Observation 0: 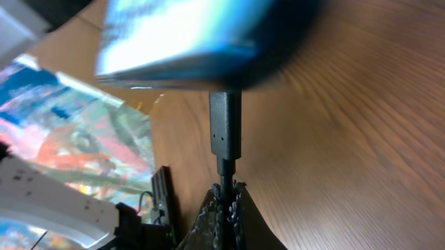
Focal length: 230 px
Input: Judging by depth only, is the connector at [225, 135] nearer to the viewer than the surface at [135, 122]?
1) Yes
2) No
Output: 1)
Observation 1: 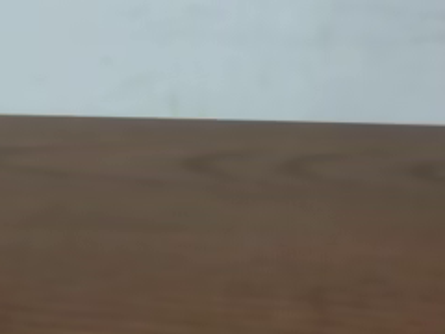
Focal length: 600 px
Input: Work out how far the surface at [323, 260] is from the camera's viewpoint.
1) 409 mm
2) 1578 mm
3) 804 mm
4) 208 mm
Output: 1)
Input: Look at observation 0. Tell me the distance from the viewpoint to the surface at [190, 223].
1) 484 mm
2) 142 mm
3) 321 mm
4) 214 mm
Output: 1)
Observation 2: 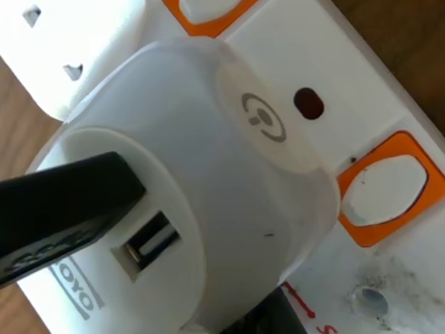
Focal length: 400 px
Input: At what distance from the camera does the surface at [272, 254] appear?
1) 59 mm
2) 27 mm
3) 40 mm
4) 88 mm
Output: 1)
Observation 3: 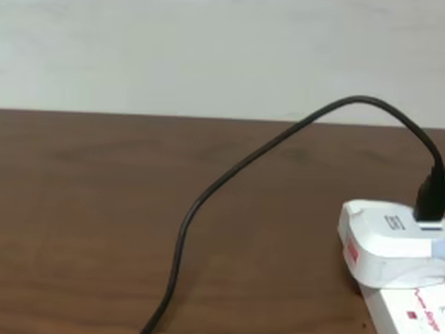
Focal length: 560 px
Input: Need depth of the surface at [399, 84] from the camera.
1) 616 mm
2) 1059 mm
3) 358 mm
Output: 1)
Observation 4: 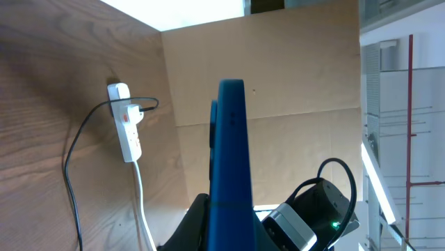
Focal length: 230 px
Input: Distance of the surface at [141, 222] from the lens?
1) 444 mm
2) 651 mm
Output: 2)
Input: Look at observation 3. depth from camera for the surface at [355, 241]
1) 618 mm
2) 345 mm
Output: 2)
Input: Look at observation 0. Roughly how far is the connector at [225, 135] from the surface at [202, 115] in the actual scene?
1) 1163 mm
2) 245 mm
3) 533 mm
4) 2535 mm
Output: 3)
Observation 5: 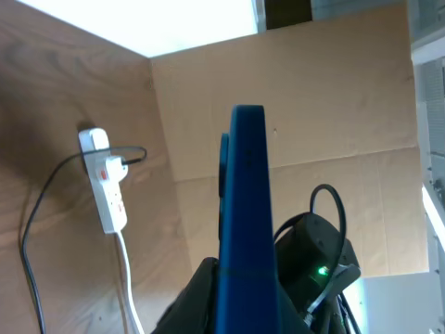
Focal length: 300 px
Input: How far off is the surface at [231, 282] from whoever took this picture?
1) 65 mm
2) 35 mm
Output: 1)
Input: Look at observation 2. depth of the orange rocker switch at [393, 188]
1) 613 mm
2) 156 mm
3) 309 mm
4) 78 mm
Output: 4)
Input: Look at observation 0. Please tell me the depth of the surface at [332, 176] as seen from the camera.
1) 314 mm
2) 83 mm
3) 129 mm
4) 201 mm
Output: 1)
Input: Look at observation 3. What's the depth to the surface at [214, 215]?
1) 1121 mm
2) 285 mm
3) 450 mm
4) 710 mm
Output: 3)
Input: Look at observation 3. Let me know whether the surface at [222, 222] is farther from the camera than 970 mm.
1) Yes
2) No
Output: 2)
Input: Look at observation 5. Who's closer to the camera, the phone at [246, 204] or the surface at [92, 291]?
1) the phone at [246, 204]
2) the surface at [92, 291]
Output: 1)
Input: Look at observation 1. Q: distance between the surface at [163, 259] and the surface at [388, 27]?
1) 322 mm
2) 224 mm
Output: 1)
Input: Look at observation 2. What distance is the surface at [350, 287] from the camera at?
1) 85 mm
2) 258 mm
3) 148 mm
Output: 1)
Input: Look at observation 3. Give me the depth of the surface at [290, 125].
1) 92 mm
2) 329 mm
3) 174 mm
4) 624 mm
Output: 4)
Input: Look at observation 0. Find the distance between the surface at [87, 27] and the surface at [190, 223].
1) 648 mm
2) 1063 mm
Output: 1)
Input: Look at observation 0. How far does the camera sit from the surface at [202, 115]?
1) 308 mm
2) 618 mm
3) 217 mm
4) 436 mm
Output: 2)
